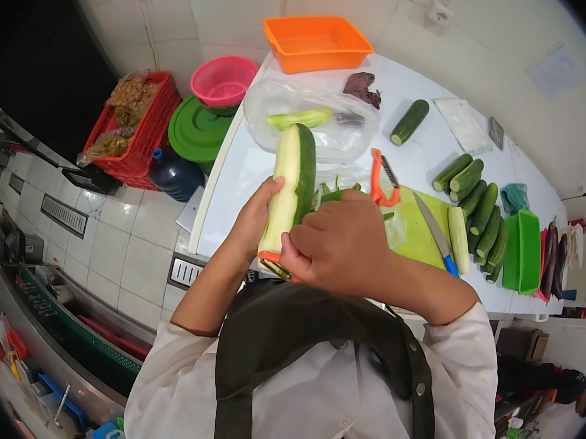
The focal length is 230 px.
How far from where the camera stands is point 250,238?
26.1 cm

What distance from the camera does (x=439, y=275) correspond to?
224 mm

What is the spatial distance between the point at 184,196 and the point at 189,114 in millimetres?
574

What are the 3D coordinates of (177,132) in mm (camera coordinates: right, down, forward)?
(-571, -433, 950)

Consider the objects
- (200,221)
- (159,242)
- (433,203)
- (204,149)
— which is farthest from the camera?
(159,242)

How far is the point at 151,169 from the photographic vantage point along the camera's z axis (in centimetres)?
108.4

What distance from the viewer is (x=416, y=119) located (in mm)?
537

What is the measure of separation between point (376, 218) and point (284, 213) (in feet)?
0.36

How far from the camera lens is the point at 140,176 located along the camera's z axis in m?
1.11

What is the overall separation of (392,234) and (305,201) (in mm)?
247

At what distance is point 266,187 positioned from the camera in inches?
10.35

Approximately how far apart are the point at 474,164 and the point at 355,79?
0.45 meters

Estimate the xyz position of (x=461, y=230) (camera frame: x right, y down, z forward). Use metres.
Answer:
(0.449, 0.023, 0.479)

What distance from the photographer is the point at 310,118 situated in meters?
0.50

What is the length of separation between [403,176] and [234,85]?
942mm

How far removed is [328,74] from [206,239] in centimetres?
59.3

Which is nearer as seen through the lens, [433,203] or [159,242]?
[433,203]

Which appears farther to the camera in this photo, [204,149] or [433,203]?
[204,149]

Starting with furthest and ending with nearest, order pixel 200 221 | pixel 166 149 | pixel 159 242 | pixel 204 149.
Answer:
pixel 159 242, pixel 166 149, pixel 204 149, pixel 200 221

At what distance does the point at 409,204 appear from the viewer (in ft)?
1.71

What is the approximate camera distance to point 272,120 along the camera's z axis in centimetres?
49.0

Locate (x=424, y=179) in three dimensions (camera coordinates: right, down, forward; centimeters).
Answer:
(37.1, -11.8, 55.4)
